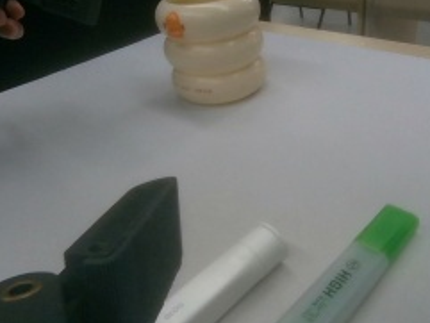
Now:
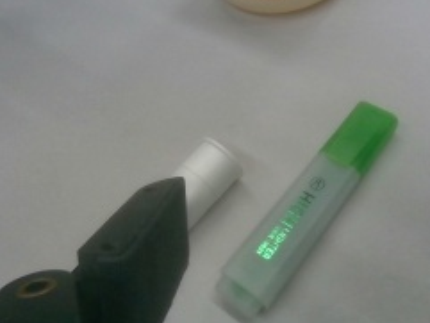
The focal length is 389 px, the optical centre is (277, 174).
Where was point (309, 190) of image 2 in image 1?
[346, 269]
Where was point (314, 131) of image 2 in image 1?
[347, 227]
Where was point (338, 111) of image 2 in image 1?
[367, 213]
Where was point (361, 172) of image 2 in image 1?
[390, 259]
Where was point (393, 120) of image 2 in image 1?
[415, 220]
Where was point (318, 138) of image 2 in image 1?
[351, 233]
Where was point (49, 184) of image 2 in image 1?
hidden
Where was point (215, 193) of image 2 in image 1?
[264, 267]
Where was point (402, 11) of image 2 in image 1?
[416, 143]
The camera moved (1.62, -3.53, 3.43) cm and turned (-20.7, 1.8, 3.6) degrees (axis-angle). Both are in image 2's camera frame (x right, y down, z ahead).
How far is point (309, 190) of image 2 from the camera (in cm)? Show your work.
Match in image 1: (346, 269)
Lens distortion: small
Without the rotation = (346, 269) rotated by (20.7, -1.8, -3.6) degrees = (333, 122)
Shift in y = 122 - 190 = -68 px
Pixels from centre = 122 - 174 = -52 px
Depth = (focal length * move down - pixels from centre * move ahead) / shift = (389 * (-3.53) - (-52) * 3.43) / (-68) = (-1373.17 - (-178.36)) / (-68) = -1194.81 / (-68) = 17.6 cm
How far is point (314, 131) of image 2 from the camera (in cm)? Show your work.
Match in image 1: (347, 227)
Lens distortion: small
Without the rotation = (347, 227) rotated by (20.7, -1.8, -3.6) degrees = (334, 81)
Shift in y = 81 - 131 = -50 px
Pixels from centre = 81 - 174 = -93 px
Depth = (focal length * move down - pixels from centre * move ahead) / shift = (389 * (-3.53) - (-93) * 3.43) / (-50) = (-1373.17 - (-318.99)) / (-50) = -1054.18 / (-50) = 21.1 cm
